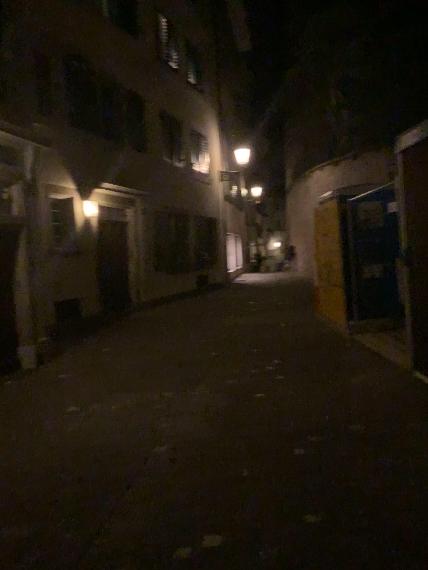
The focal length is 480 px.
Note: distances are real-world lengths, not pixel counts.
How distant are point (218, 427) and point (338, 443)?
101 cm

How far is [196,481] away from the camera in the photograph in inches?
124

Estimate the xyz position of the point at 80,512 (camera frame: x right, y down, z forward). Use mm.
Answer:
(-800, 1408, 2875)

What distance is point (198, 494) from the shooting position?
2988 mm

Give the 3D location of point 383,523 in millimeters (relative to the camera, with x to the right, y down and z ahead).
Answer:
(909, 1305, 2543)

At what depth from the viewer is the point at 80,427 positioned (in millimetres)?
4156

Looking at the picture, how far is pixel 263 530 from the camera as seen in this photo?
257 cm

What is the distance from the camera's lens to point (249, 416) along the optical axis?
4.23 meters

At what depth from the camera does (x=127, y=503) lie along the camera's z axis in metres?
2.95

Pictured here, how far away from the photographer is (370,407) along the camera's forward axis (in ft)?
13.9

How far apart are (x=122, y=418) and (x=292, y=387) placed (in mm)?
1770

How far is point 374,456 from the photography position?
130 inches

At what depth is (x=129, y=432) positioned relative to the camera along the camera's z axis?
405 centimetres

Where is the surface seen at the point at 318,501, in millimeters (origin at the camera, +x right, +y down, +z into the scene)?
(622, 1309, 2807)
